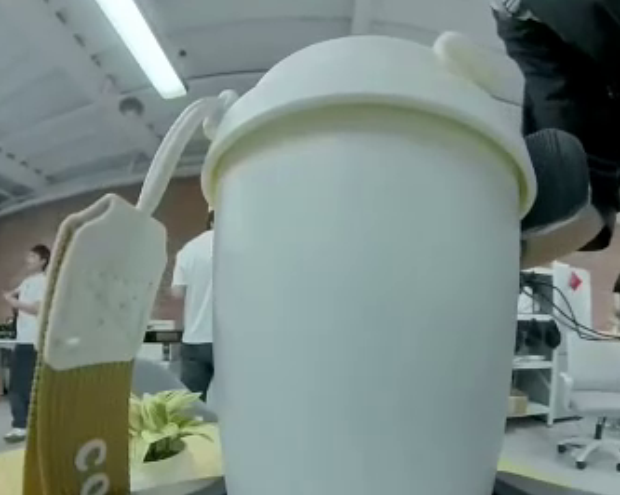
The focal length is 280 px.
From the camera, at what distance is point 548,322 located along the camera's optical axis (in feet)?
6.617

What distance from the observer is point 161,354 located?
2.201 meters

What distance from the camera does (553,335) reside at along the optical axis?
6.352 ft

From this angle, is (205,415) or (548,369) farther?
(548,369)

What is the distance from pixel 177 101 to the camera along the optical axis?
2.670m

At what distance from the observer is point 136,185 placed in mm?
3285

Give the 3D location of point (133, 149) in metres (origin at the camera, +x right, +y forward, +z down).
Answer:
(-2.079, 3.268, -1.233)

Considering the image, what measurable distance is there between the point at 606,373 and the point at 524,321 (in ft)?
2.947

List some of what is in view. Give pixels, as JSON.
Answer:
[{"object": "white tag", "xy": [84, 360]}]

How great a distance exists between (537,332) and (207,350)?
282.8 cm

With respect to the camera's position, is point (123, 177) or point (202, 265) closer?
point (202, 265)

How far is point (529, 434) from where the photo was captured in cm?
161.5

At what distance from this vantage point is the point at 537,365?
1.904 metres

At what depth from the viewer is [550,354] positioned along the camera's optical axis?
1985 mm

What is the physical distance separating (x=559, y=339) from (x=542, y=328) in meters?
0.198

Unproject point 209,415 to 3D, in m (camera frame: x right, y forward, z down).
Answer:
(-0.266, 0.609, 0.397)

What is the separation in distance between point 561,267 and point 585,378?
1306 mm

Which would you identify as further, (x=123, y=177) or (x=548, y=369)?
(x=123, y=177)
